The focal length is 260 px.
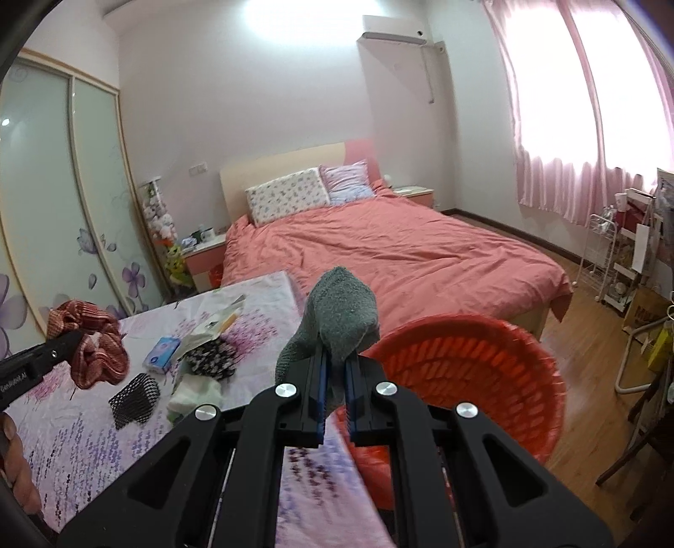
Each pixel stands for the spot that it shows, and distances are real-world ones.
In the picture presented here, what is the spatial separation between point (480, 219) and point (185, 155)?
10.234 ft

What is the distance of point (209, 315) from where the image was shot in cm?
45.5

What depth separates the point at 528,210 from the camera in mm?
1943

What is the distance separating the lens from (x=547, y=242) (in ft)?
5.961

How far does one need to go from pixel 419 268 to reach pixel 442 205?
2.277 metres

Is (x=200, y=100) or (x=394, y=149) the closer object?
(x=200, y=100)

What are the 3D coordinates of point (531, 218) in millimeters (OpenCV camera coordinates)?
(1863, -542, 1927)

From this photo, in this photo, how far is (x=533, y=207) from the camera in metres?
1.862

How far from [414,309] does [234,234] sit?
5.111ft

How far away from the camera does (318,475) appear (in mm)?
182

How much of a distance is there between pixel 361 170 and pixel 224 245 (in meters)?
1.384

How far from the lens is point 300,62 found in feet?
5.936

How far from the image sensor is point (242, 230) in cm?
187.0

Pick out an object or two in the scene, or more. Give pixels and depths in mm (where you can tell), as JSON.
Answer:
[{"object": "grey sock", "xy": [343, 321], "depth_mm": 98}, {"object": "orange basket", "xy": [442, 358], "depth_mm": 378}, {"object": "blue tissue pack", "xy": [162, 356], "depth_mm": 330}, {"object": "white rack", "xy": [607, 257]}, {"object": "pale cloth", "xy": [194, 390], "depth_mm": 257}, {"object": "pink cover", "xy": [400, 257], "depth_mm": 1124}]

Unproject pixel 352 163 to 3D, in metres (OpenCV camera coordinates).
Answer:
(0.144, -1.043, 2.272)

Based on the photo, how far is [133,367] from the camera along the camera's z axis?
33.6cm

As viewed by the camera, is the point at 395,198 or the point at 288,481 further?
the point at 395,198

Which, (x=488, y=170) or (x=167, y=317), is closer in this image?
(x=167, y=317)
